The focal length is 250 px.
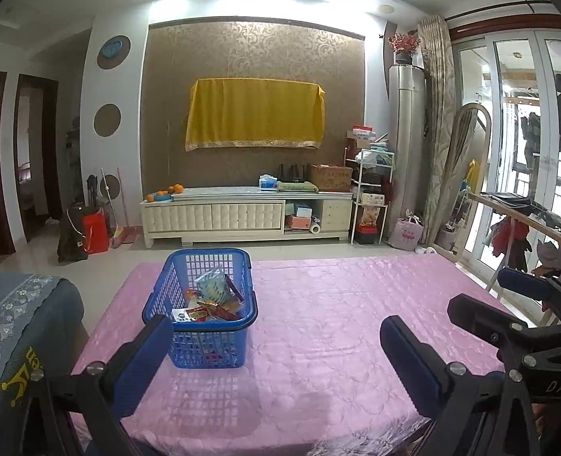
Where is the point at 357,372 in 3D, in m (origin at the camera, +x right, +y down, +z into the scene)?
(0.137, 0.248, 0.360)

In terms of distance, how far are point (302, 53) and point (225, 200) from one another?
4.785ft

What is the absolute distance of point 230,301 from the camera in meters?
0.49

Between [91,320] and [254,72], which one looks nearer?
[91,320]

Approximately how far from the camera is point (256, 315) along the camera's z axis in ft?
1.08

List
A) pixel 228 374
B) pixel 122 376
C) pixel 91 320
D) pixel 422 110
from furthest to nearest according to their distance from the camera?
pixel 422 110 > pixel 91 320 > pixel 228 374 > pixel 122 376

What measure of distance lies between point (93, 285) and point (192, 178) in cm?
117.4

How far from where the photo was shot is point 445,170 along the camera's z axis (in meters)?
1.83

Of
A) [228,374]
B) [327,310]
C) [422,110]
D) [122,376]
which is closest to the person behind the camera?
[122,376]

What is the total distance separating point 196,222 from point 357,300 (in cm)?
143.2

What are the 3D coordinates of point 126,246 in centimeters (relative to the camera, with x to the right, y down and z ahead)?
(-125.5, 13.2, 171.6)

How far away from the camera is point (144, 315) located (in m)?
0.30

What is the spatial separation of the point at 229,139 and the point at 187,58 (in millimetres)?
839

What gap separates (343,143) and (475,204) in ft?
4.23

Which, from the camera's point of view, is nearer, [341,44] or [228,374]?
[228,374]

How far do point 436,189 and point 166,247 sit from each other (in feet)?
7.66

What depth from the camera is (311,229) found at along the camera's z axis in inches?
76.25

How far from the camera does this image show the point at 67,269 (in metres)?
1.28

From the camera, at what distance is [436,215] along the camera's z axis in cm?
196.9

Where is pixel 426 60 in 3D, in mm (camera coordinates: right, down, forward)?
(1391, -1630, 1613)

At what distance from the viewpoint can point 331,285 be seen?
2.091 feet

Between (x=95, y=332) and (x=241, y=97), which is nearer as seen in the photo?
(x=95, y=332)

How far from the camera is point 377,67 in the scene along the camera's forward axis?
187.0cm
